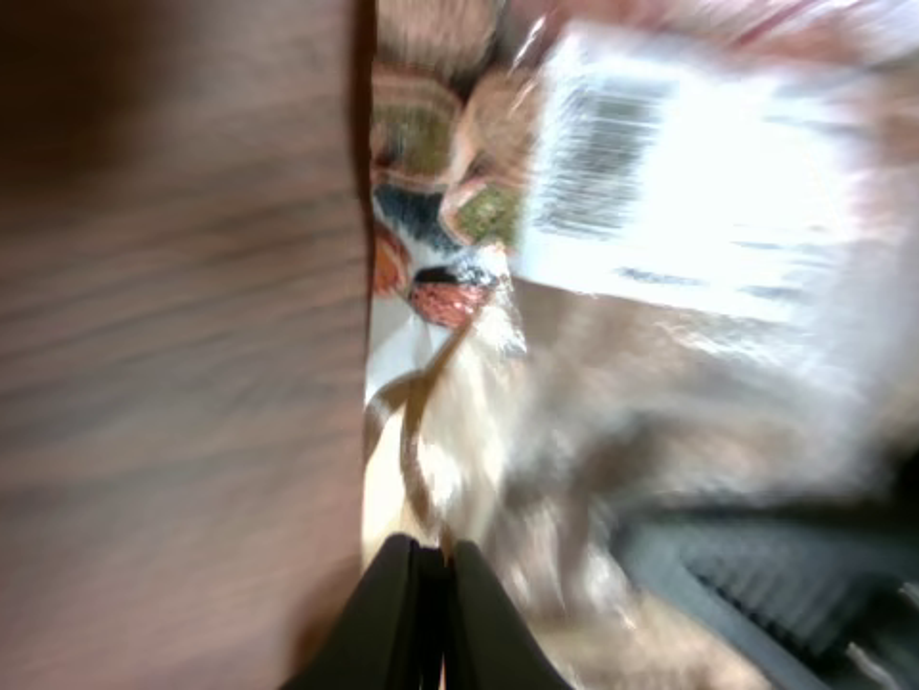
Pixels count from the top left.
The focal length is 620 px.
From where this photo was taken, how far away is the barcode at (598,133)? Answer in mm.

121 mm.

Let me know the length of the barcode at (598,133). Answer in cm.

3.1 cm.

